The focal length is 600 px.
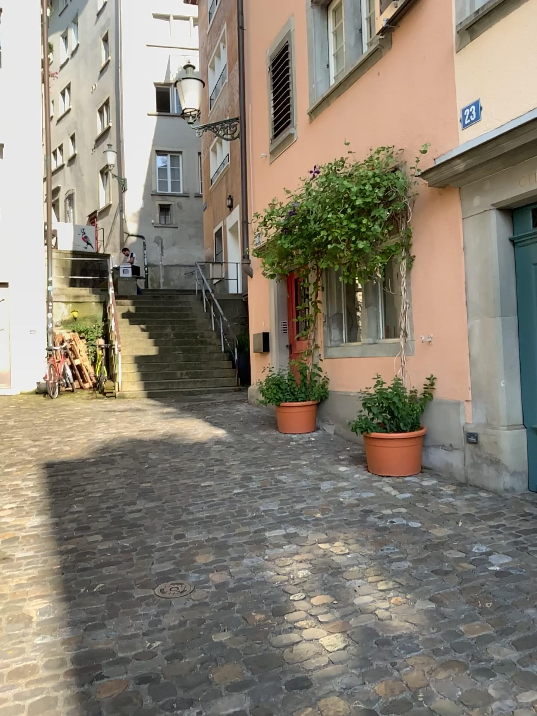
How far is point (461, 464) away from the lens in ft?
14.9

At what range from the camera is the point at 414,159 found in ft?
15.9

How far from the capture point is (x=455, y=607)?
2.62 meters

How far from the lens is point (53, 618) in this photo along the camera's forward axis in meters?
2.66

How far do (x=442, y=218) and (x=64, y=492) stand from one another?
362cm

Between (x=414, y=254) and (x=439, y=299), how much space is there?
454 mm

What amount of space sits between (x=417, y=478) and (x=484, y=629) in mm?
2314

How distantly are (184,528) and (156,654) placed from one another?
4.64 feet

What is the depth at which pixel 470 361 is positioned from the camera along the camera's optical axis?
450cm

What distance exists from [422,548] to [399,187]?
2.90 metres

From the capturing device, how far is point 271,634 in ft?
8.03

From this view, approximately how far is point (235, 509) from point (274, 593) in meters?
1.32

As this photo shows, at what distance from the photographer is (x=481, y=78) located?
423 centimetres

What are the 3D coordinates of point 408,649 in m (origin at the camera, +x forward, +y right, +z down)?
(2.31, 0.54, 1.13)

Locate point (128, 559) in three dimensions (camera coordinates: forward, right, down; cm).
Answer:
(328, -77, 111)

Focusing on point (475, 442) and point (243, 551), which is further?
point (475, 442)

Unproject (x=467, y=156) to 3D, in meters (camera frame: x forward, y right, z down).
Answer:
(4.19, 1.38, -1.39)

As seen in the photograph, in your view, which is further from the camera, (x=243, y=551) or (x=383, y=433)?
(x=383, y=433)

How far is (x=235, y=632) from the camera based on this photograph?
8.13ft

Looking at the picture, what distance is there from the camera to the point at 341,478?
4.82 meters
